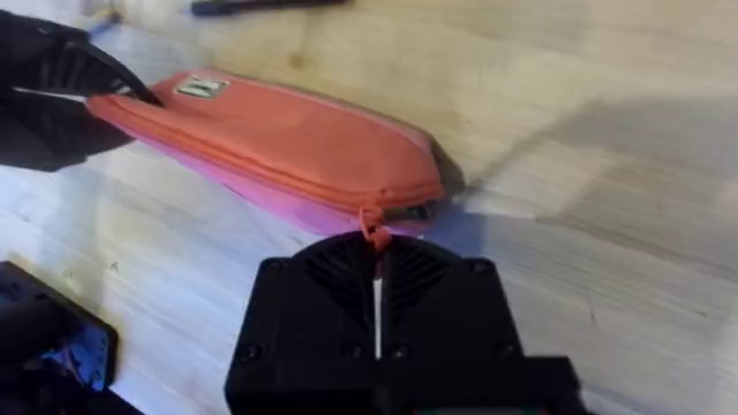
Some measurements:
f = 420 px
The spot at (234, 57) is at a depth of 32 cm.
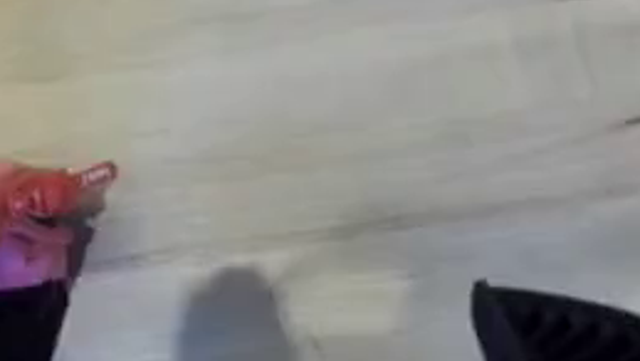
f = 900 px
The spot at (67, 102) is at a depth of 41 cm.
